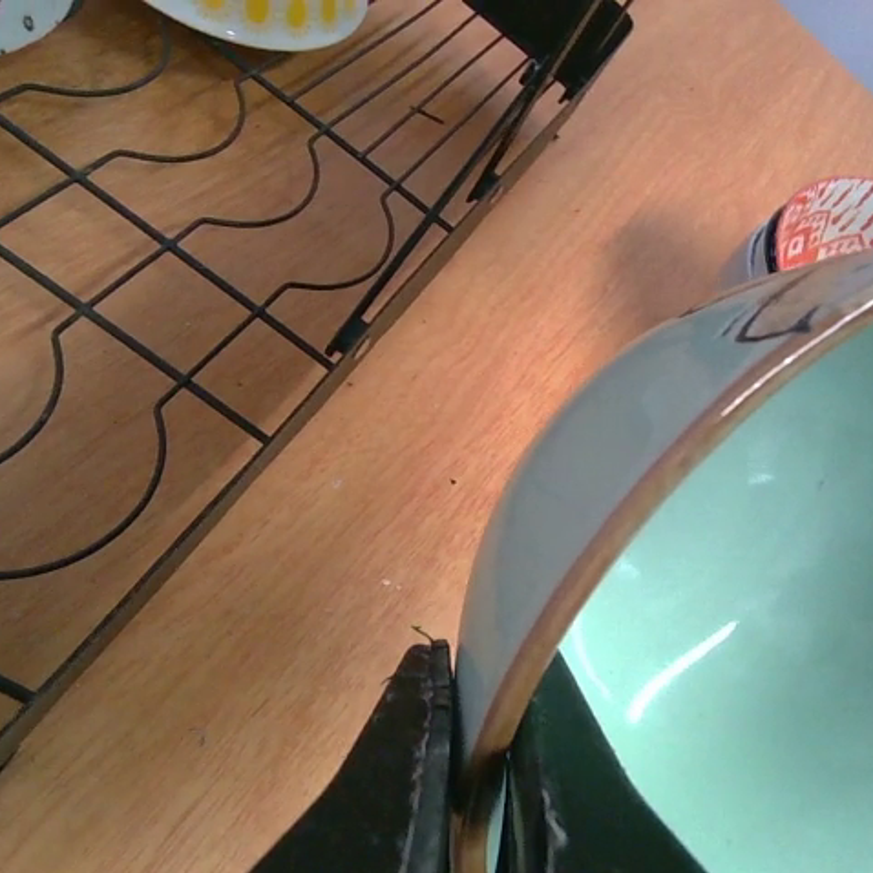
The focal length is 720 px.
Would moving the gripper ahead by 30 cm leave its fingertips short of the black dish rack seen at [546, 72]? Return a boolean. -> False
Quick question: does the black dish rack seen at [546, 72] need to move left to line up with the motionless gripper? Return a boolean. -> True
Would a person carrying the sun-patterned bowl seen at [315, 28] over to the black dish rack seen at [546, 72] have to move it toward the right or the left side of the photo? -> Right.
